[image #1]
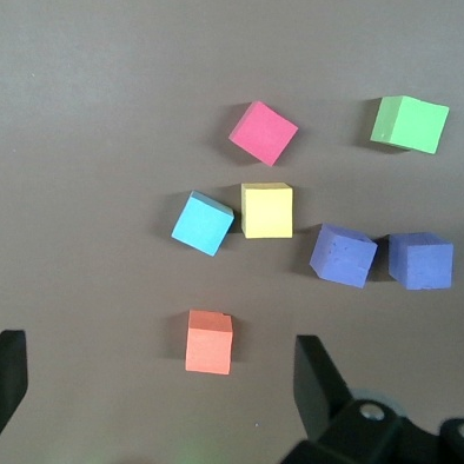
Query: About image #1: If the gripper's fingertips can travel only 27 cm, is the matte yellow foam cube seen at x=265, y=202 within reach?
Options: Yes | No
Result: No
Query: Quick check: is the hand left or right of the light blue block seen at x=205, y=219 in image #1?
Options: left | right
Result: left
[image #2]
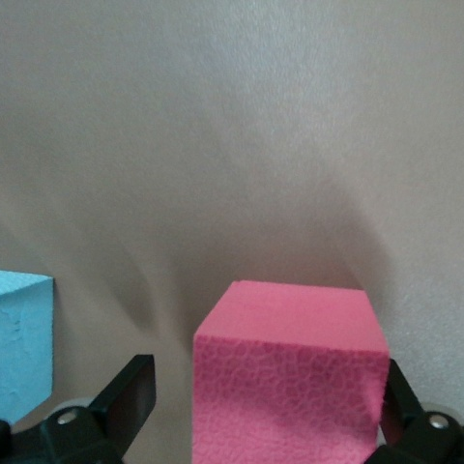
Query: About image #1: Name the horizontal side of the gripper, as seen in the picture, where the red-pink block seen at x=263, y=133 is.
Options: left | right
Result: right
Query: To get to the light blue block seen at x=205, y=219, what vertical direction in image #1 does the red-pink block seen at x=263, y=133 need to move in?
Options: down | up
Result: down
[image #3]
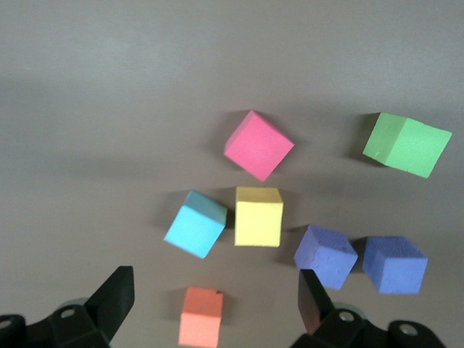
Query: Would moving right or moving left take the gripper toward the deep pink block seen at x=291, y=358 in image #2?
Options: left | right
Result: right
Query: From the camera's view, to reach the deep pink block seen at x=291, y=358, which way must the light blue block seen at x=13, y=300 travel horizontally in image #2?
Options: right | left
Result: right
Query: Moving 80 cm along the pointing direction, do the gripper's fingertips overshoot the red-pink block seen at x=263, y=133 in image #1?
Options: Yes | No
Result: Yes
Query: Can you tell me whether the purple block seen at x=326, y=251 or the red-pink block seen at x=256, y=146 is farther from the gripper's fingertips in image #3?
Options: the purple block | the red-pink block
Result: the purple block
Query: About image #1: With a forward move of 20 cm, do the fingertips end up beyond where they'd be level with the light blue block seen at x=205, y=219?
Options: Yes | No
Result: No
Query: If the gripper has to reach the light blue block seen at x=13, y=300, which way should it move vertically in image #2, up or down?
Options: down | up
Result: up
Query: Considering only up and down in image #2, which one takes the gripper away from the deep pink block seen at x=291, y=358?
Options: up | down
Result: down
